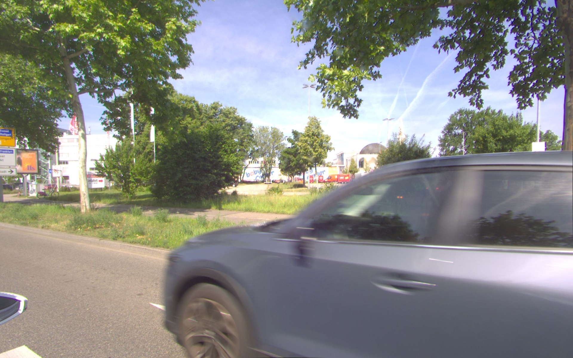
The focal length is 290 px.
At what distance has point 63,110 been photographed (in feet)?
74.2

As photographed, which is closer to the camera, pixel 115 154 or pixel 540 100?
pixel 540 100

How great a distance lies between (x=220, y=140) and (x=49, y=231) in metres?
11.6

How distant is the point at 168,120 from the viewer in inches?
585

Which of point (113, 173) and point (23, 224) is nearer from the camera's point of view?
point (23, 224)

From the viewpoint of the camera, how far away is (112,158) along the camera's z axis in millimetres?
23177

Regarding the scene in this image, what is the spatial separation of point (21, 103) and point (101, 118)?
1113cm

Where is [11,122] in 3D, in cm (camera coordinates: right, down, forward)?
(-2042, -440, 2174)

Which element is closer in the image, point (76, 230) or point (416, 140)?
point (76, 230)

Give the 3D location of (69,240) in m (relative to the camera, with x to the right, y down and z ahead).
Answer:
(-6.24, 1.54, 8.43)

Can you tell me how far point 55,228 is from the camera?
30.9ft

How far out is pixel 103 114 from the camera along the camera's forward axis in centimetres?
1492

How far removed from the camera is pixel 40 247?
741 cm

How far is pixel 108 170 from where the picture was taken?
931 inches

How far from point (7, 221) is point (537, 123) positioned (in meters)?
37.3

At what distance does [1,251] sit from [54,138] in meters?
16.2

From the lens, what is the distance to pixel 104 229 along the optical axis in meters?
9.27

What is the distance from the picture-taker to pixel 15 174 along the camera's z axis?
61.3ft

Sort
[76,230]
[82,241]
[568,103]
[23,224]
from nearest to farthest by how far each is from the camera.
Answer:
[568,103], [82,241], [76,230], [23,224]

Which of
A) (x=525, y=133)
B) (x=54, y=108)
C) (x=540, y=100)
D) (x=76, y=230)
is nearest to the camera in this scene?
(x=540, y=100)

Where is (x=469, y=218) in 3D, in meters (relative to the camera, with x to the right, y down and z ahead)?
(1.16, 0.21, 1.86)

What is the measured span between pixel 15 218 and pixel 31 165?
2931 centimetres

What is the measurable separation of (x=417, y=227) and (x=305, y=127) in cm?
2179
